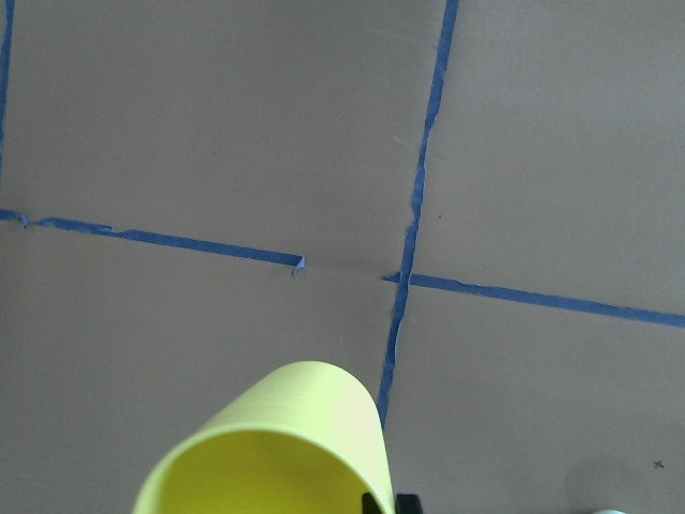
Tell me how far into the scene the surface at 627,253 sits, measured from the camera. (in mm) 408
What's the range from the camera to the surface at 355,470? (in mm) 154
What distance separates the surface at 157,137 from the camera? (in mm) 449
